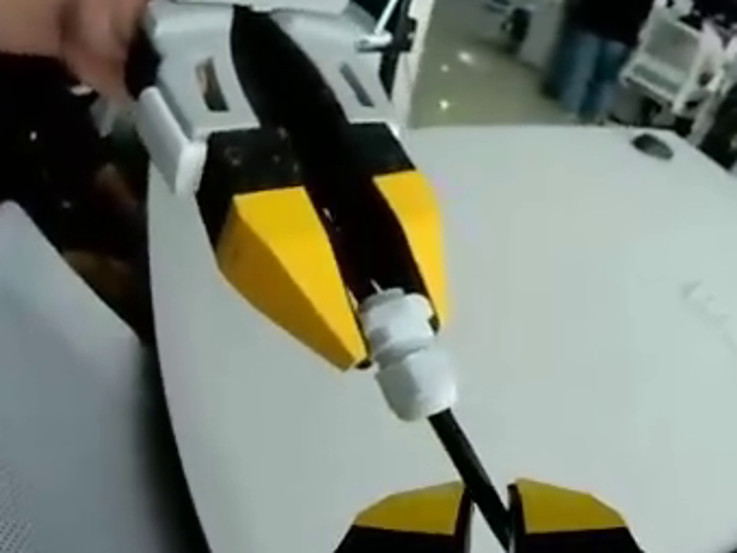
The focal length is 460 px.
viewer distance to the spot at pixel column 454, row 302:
43.6cm
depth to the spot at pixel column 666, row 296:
47.6cm
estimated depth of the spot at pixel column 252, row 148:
12.4cm
